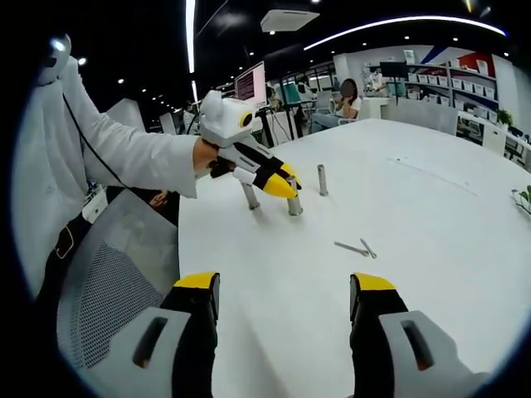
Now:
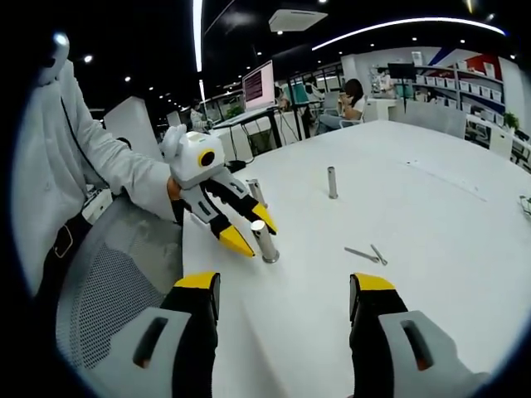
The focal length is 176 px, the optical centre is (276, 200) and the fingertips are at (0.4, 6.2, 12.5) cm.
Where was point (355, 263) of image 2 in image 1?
[345, 257]
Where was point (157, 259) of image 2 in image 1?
[154, 260]
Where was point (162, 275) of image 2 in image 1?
[159, 276]
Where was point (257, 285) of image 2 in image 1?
[253, 282]
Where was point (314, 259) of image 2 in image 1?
[306, 255]
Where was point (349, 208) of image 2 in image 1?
[340, 205]
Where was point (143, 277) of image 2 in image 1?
[143, 277]
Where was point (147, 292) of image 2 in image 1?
[146, 292]
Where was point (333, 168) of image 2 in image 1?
[322, 166]
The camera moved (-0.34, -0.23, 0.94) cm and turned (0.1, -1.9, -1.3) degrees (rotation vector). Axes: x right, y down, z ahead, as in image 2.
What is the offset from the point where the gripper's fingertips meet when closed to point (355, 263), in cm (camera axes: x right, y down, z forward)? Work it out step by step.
Match in image 1: (345, 257)
Lens distortion: too large to triangulate
Depth ≈ 20.1 cm
Right of the camera ≈ 10.2 cm
Down from the camera ≈ 8.2 cm
Offset = (right, down, depth) − fingertips = (10.2, 8.2, 20.1) − (0.4, 6.2, 12.5) = (9.8, 2.0, 7.6) cm
Between the fingers? no
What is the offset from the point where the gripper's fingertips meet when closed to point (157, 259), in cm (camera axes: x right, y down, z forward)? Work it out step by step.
Match in image 1: (154, 260)
Lens distortion: too large to triangulate
Depth ≈ 25.9 cm
Right of the camera ≈ -22.2 cm
Down from the camera ≈ 11.0 cm
Offset = (right, down, depth) − fingertips = (-22.2, 11.0, 25.9) − (0.4, 6.2, 12.5) = (-22.6, 4.8, 13.4) cm
Between the fingers? no
